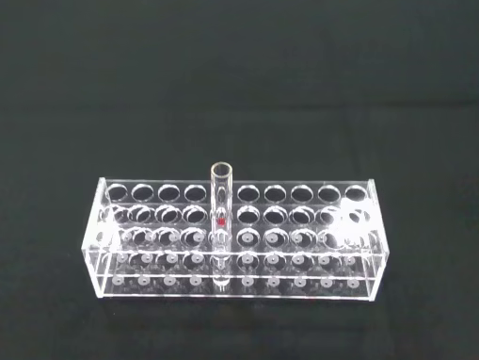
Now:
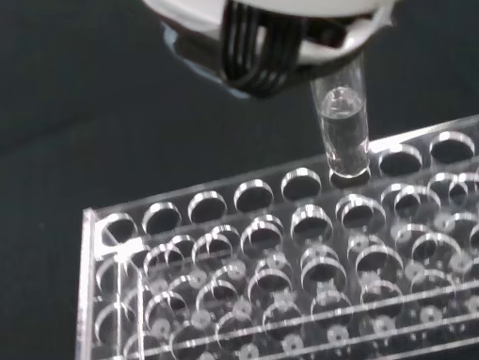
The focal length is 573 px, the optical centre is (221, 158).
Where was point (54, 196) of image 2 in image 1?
[98, 148]
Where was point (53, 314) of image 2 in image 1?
[79, 211]
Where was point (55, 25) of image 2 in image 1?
[129, 45]
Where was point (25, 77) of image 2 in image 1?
[101, 72]
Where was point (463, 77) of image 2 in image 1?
[359, 160]
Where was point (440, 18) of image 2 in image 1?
[363, 123]
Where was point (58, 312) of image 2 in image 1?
[82, 211]
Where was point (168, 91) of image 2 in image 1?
[187, 111]
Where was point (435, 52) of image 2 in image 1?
[351, 141]
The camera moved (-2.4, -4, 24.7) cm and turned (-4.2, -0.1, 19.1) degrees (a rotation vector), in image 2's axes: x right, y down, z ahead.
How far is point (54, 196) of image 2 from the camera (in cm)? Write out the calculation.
Match in image 1: (98, 148)
Lens distortion: small
Without the rotation = (98, 148) rotated by (4.2, 0.1, -19.1) degrees = (95, 147)
Disparity in y = 147 - 196 = -49 px
Pixels from centre = 147 - 158 = -11 px
Depth = (focal length * move down - pixels from centre * move ahead) / disparity = (573 * (-4) - (-11) * 24.7) / (-49) = (-2292 - (-271.7)) / (-49) = -2020.3 / (-49) = 41.2 cm
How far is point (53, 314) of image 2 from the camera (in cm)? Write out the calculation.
Match in image 1: (79, 211)
Lens distortion: small
Without the rotation = (79, 211) rotated by (4.2, 0.1, -19.1) degrees = (99, 213)
Disparity in y = 213 - 314 = -101 px
Pixels from centre = 213 - 158 = 55 px
Depth = (focal length * move down - pixels from centre * move ahead) / disparity = (573 * (-4) - 55 * 24.7) / (-101) = (-2292 - 1358.5) / (-101) = -3650.5 / (-101) = 36.1 cm
